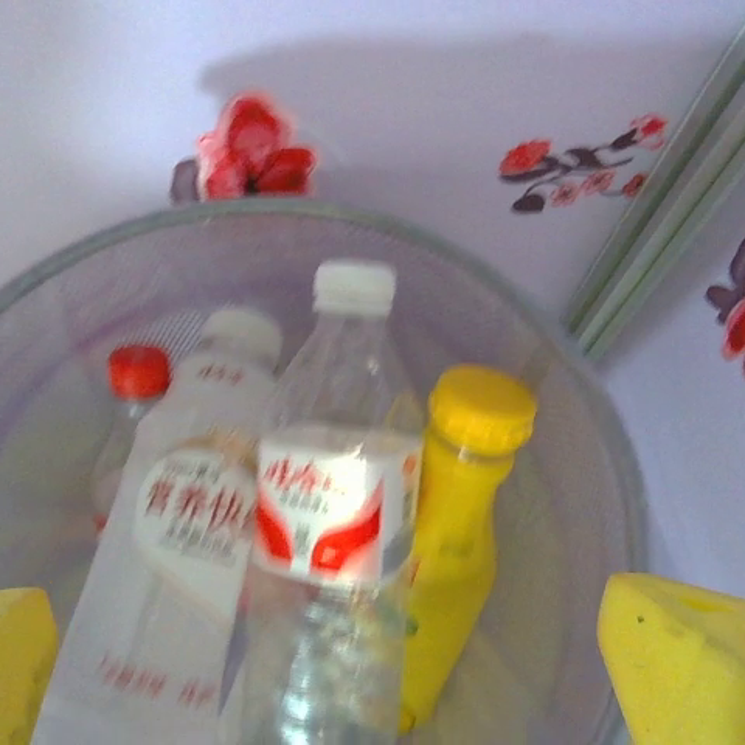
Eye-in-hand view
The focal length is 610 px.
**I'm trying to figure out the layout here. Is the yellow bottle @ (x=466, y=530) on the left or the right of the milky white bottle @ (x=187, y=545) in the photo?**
right

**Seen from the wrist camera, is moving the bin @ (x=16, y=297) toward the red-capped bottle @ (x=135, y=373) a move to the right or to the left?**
right

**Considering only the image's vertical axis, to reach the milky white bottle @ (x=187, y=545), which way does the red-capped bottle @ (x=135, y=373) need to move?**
down

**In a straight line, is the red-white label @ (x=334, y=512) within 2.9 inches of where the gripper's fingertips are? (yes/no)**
no

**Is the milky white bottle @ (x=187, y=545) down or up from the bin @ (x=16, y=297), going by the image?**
down

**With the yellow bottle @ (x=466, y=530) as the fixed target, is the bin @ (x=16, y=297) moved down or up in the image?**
down

